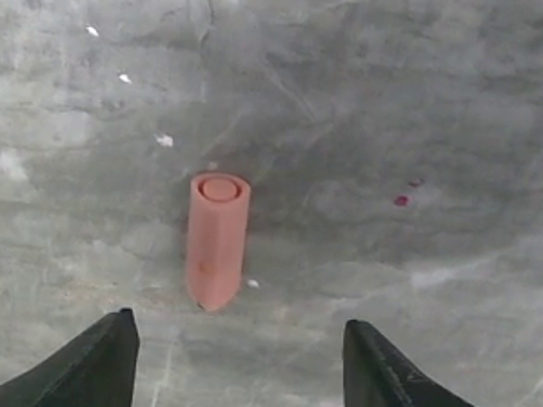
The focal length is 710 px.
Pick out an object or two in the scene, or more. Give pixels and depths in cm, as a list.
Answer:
- salmon-pink cap [217, 240]: 15.4 cm

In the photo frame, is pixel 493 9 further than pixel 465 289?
No

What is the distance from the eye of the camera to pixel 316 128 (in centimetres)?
14.3

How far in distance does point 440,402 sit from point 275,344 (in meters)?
0.094

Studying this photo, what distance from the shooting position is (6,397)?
9.6cm

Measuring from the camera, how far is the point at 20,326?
0.607 ft

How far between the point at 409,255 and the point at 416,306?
1.8 cm

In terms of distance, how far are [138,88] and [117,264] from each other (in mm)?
49

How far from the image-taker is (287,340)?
0.185 metres

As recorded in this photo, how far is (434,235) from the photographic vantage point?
16.0 cm

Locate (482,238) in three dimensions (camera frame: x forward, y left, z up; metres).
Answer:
(0.160, -0.048, -0.008)

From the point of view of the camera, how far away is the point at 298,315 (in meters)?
0.178

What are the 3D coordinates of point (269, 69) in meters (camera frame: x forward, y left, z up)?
(0.136, 0.000, 0.025)

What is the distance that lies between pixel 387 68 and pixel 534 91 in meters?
0.029

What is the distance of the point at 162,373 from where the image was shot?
0.642ft

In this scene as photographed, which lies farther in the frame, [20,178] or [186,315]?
[186,315]

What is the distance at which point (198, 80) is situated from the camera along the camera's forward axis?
0.137 m

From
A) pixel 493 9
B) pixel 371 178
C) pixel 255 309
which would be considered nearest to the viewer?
pixel 493 9
